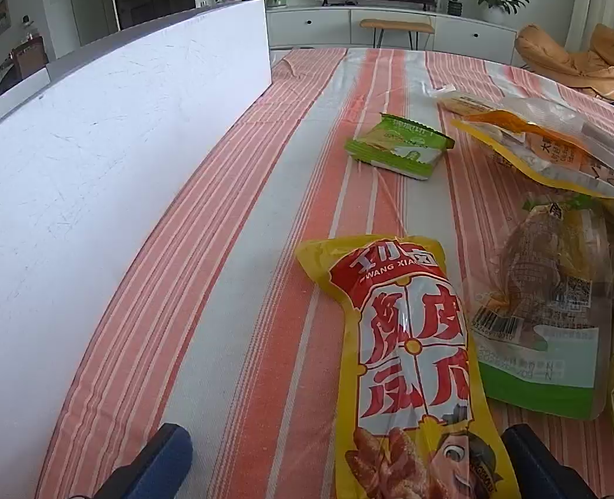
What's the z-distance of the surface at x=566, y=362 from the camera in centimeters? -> Approx. 10.4 cm.
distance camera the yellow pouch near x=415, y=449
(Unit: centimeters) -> Approx. 7.6 cm.
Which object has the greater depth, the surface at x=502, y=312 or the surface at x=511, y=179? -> The surface at x=511, y=179.
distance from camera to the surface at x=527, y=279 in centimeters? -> Approx. 12.9 cm.
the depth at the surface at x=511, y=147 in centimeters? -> Approx. 18.6 cm.
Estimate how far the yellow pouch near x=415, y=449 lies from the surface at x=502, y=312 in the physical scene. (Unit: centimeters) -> Approx. 7.8 cm.
